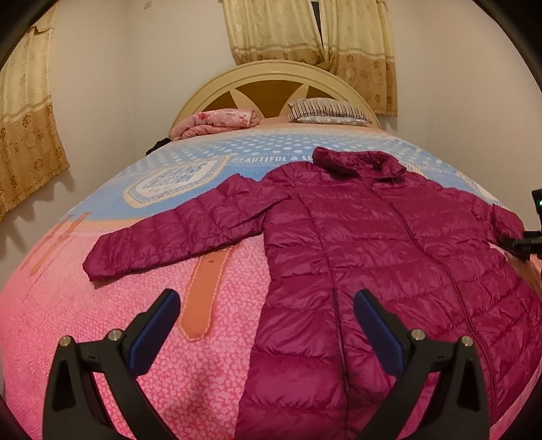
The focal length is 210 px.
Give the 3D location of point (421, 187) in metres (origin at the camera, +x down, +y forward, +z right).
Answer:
(-0.097, 0.358, 0.348)

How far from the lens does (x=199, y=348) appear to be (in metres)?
0.16

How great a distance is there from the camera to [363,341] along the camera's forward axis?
5.73 inches

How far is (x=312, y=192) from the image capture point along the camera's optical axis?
1.128 ft

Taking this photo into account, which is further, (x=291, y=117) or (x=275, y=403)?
(x=291, y=117)

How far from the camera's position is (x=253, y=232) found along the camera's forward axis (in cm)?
29.4

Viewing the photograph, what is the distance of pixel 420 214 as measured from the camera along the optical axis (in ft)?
0.90

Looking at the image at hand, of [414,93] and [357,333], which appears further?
[414,93]

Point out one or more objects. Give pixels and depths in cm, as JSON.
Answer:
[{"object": "folded pink blanket", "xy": [216, 122], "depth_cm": 111.4}, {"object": "curved headboard", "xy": [271, 78], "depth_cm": 132.3}, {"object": "magenta quilted puffer coat", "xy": [372, 237], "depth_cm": 24.0}, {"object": "bed cover", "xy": [101, 321], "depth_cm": 17.6}, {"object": "striped pillow", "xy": [325, 110], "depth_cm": 123.3}]

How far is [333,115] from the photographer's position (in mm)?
1227

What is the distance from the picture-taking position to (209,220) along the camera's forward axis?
1.026ft

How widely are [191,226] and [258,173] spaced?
0.25m

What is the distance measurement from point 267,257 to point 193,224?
0.449ft

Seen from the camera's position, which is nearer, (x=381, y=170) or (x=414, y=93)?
(x=381, y=170)

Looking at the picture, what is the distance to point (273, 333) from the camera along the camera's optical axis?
16.3 cm

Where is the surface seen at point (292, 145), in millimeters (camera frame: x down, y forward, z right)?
(-322, 726, 103)

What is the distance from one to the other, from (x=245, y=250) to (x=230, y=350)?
13.9 cm

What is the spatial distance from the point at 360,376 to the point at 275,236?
0.613 ft
